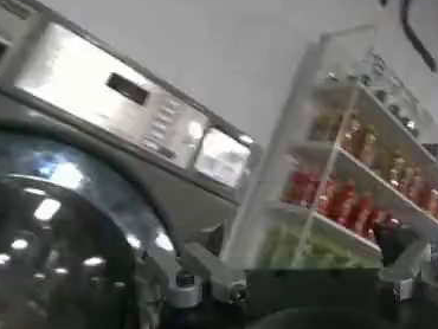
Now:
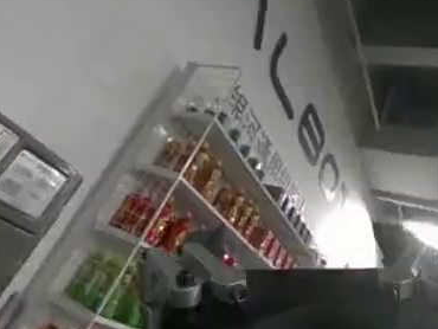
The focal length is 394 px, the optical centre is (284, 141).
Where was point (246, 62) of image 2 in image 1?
[376, 20]
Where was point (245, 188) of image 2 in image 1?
[402, 149]
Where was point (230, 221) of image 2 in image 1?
[393, 185]
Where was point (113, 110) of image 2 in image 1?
[263, 96]
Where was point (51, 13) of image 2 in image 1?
[197, 20]
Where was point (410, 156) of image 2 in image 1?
out of view
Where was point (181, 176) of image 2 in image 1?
[338, 146]
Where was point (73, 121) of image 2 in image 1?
[234, 112]
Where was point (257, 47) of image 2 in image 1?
[383, 3]
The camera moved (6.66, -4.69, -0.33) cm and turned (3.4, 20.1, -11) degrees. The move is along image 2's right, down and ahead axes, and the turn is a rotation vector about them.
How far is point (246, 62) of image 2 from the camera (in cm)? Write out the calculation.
In image 1: (376, 20)
Lens distortion: small
Without the rotation = (376, 20) rotated by (-3.4, -20.1, 11) degrees = (255, 54)
Shift in x = 255 − 246 = 9 px, too small to triangulate
Depth by eye ≈ 269.3 cm
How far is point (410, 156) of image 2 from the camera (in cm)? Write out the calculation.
In image 1: out of view, so can't triangulate
Depth by eye ≈ 498.4 cm
